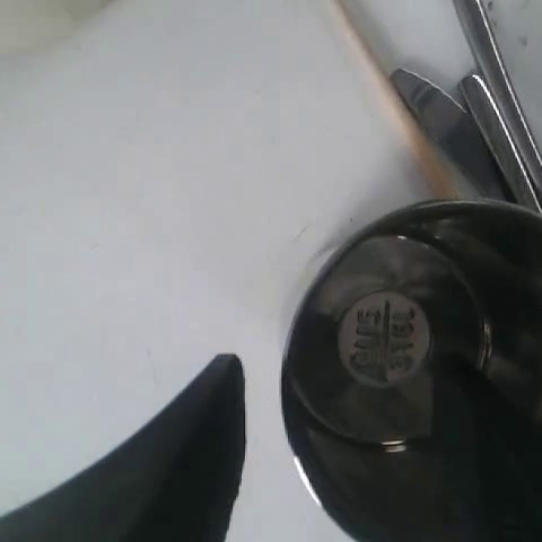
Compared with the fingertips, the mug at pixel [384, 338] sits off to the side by 1.7 centimeters to the right.
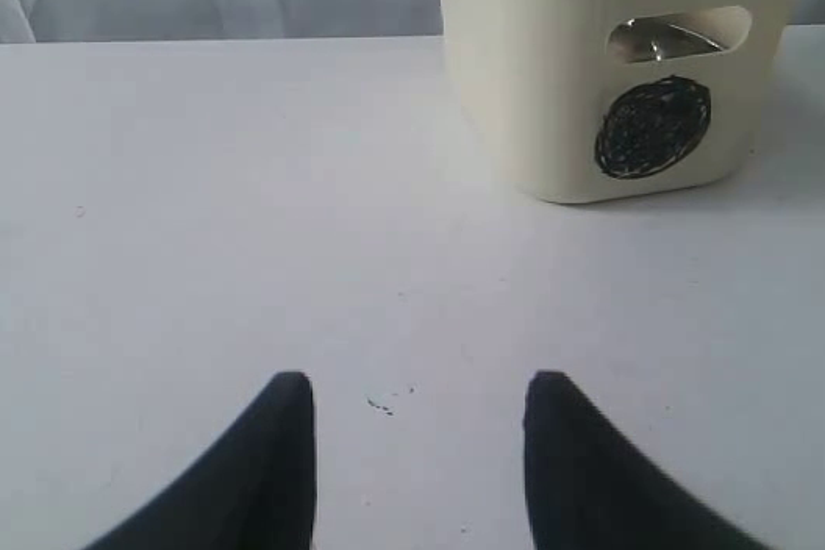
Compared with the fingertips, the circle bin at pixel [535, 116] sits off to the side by 6.8 centimeters to the right.
